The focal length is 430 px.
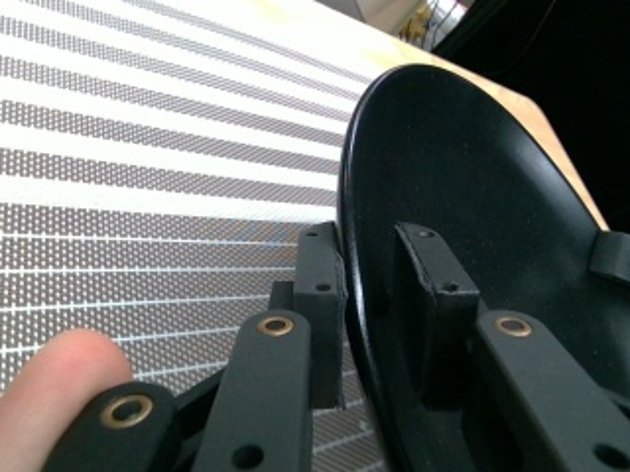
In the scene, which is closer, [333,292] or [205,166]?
[333,292]

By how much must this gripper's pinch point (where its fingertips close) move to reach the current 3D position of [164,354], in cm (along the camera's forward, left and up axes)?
(3.9, 6.6, -3.5)

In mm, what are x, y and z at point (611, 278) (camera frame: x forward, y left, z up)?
(209, -150, -21)

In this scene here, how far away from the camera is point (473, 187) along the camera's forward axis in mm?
198

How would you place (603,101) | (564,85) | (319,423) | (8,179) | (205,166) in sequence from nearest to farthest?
(8,179) → (319,423) → (205,166) → (603,101) → (564,85)

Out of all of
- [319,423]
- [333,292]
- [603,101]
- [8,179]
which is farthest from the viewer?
[603,101]

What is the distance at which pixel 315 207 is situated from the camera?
228mm

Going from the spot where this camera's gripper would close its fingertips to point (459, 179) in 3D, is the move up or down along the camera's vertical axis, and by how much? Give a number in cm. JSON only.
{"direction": "up", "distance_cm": 3.3}

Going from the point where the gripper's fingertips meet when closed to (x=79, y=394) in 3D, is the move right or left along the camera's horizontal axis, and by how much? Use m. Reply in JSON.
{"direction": "left", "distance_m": 0.045}

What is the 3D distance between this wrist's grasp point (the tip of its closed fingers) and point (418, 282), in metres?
0.03

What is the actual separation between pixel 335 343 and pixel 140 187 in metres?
0.13

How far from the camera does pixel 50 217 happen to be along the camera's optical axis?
0.15m

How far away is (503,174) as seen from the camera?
21.1 centimetres

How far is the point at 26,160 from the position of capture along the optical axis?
0.515 feet

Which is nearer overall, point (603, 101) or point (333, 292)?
point (333, 292)

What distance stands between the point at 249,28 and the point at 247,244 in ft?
0.51

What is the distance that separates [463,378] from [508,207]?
0.497ft

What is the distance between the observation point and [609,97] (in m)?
1.11

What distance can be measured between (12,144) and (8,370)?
3.17 inches

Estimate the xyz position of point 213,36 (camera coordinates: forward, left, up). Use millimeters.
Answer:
(246, 58, 115)

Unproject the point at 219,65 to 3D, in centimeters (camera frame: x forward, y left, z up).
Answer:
(23.7, 5.2, 9.4)

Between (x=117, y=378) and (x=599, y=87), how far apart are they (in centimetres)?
141.2

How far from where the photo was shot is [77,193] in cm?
16.2

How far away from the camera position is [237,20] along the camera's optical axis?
26.6 centimetres

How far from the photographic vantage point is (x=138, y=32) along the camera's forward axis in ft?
0.71

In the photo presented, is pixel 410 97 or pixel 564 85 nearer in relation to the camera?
pixel 410 97

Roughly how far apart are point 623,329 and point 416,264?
17.8 centimetres
